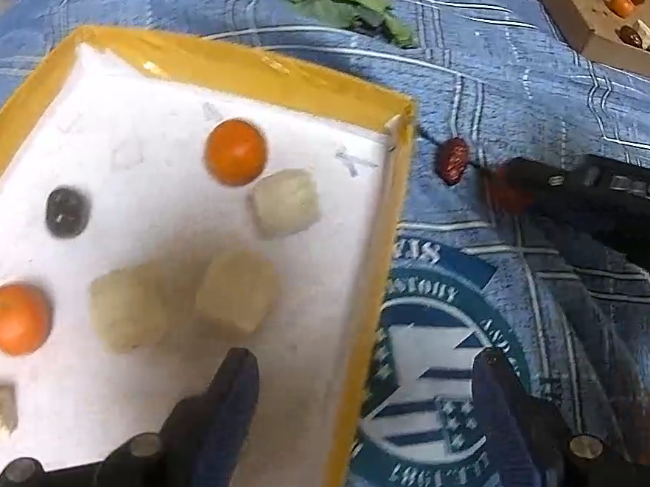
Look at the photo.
<question>Were this image turned on its side counterclockwise, would the dark fruit seen at (x=451, y=159) be shown above or below the pale beige cube seen at (x=239, y=292)?</question>
<answer>above</answer>
<question>On a centred gripper, which side is a bumper pad against the dark fruit seen at (x=451, y=159) least needed, right or left?</question>
<answer>left</answer>
<question>If this photo were rotated 180 degrees, which would then sit nearer the top edge, the pale beige cube seen at (x=239, y=292) or the dark fruit seen at (x=451, y=159)?</question>
<answer>the pale beige cube</answer>
<question>Taking the top-left corner as the origin, which would have the maximum y pixel coordinate, the dark fruit seen at (x=451, y=159) or the pale beige cube seen at (x=239, y=292)?</question>
<answer>the pale beige cube</answer>
